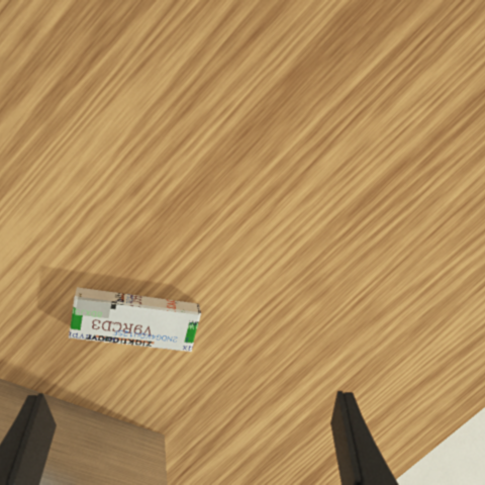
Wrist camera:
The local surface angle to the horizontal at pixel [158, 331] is 0 deg.
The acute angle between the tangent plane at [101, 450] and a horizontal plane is 90 deg.
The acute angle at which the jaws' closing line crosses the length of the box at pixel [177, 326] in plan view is 14 deg.
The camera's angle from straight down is 25 deg.
